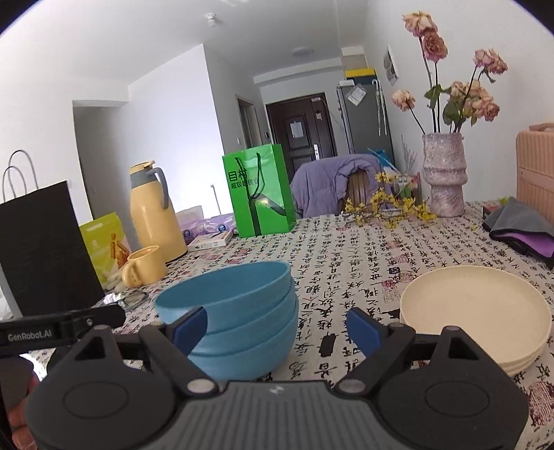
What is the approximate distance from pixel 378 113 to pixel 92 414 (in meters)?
3.309

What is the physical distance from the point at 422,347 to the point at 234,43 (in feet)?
12.031

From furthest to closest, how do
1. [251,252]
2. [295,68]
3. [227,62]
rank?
[295,68] → [227,62] → [251,252]

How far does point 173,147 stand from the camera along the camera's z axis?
9.442 ft

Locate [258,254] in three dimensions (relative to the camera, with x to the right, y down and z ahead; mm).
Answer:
(-47, 11, 627)

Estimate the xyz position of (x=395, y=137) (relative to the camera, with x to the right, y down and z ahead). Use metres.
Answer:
(1.315, -1.259, 2.479)

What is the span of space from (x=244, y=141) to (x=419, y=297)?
3.614 metres

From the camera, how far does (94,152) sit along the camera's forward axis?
3.185 meters

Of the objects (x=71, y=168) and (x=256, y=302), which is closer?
(x=256, y=302)

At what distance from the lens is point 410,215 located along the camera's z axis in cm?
67.9

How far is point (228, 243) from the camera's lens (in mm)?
778

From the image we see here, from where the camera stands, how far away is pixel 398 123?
2198mm

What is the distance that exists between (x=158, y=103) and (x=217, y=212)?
1702 millimetres

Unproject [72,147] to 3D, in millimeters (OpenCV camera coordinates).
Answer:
(-2302, -1149, 2034)

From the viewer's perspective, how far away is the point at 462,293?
280 mm

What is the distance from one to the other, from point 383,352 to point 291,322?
0.166m

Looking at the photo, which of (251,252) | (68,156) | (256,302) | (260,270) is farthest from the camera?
(68,156)

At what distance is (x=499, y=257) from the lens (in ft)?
1.130

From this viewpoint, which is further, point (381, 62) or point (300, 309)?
point (381, 62)

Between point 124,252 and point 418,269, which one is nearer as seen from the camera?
point 418,269

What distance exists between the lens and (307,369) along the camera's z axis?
25.6 cm

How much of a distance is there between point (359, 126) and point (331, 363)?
3.116 metres

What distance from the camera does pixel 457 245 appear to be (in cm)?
43.8
